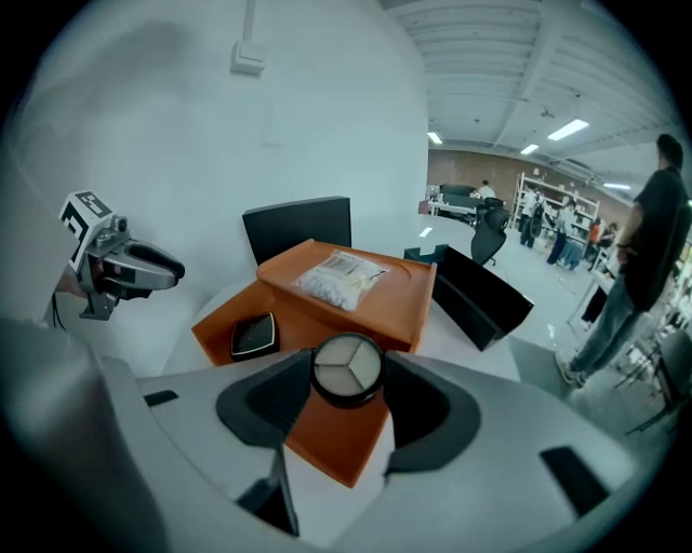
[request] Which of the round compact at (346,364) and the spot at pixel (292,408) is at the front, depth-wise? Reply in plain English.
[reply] Out of the round compact at (346,364) and the spot at pixel (292,408), closest to the camera is the spot at pixel (292,408).
